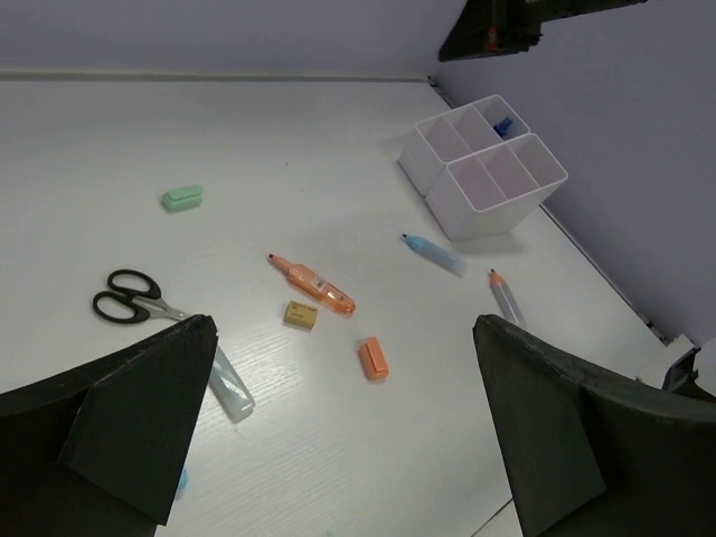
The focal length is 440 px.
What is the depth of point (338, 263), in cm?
54.9
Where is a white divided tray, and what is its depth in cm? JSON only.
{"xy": [459, 133], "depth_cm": 72.5}
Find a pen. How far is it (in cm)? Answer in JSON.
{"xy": [503, 295], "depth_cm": 61.7}
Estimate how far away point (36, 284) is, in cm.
39.5
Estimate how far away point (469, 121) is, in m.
0.71
